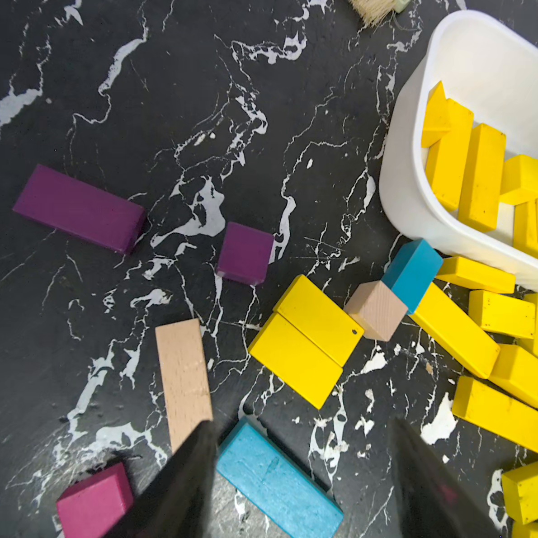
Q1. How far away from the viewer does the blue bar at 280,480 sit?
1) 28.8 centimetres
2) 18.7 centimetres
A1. 2) 18.7 centimetres

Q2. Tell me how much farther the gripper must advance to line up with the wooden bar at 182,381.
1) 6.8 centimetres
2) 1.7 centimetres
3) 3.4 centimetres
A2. 1) 6.8 centimetres

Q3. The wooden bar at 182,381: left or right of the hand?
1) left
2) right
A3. 1) left

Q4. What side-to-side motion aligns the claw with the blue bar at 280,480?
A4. 1.6 centimetres to the left

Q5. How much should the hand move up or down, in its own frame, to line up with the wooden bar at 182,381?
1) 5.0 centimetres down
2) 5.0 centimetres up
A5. 1) 5.0 centimetres down

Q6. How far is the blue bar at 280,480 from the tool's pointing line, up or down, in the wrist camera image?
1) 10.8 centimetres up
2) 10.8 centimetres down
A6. 2) 10.8 centimetres down

